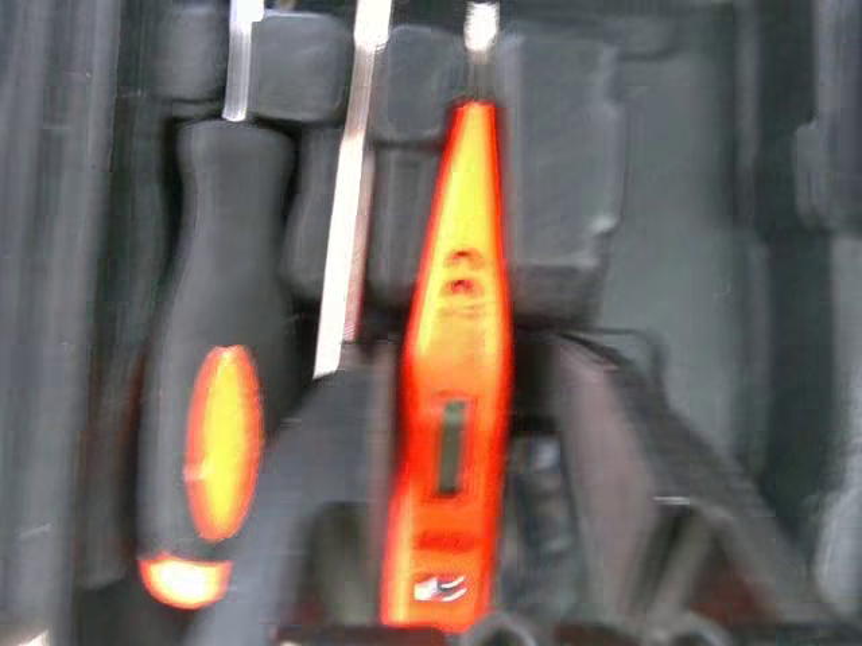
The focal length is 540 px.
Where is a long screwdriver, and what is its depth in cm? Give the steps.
Pixel: (220, 377)
Edge pixels: (169, 296), (290, 313)
Size in the image = √((290 - 169)² + (313 - 296)²) = 122 px
Physical size ≈ 2.0 cm
Distance = focal length · physical size / size in the image = 540 · 2.0 / 122 = 8.9 cm
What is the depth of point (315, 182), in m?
0.093
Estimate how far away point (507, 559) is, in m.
0.089
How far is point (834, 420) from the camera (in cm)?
8.6
